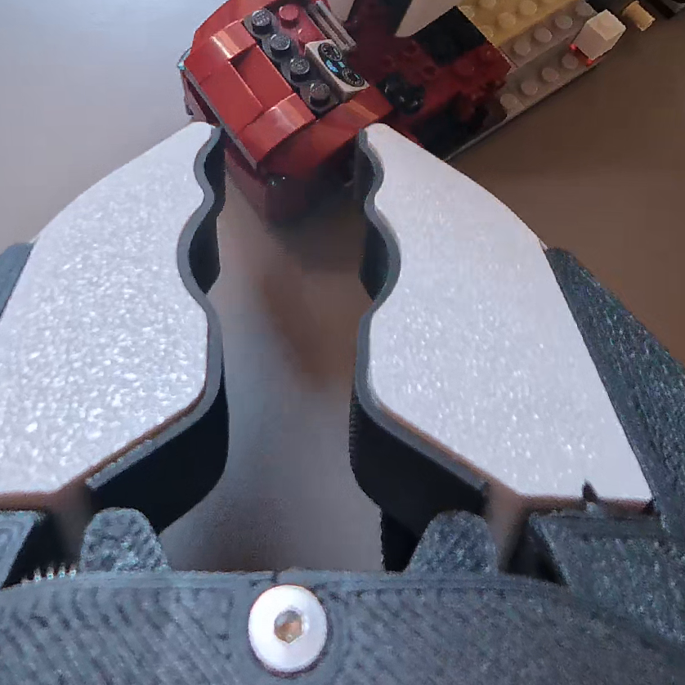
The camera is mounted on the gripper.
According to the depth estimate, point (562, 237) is 182 mm from the camera.
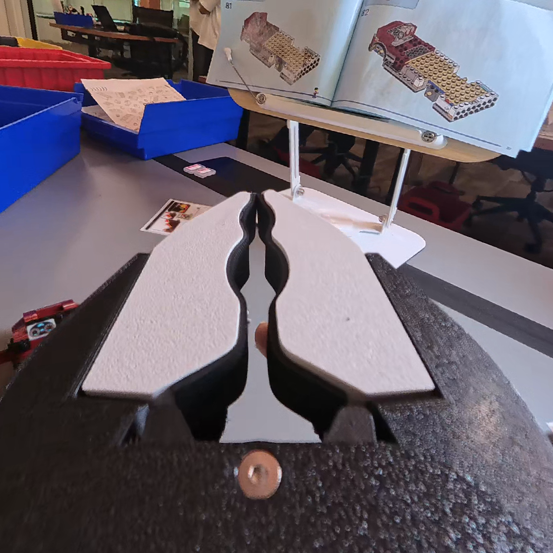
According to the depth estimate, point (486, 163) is 3712 mm from the camera.
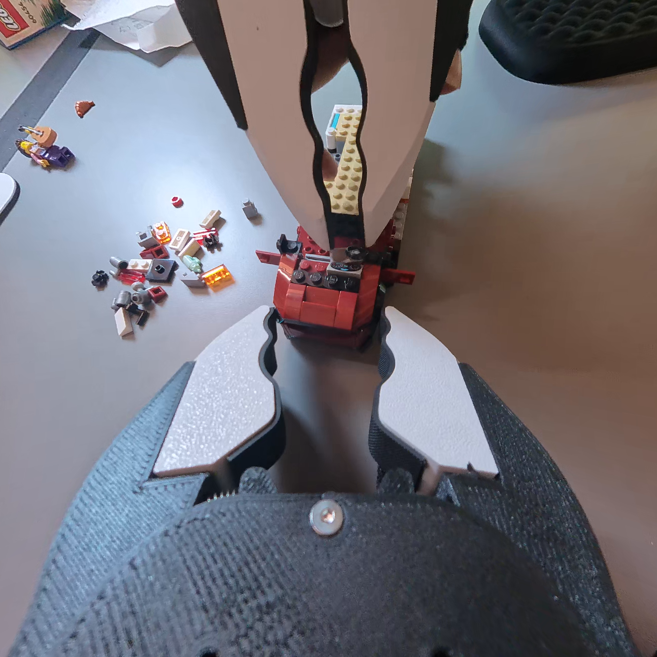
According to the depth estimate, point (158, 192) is 217 mm from the camera.
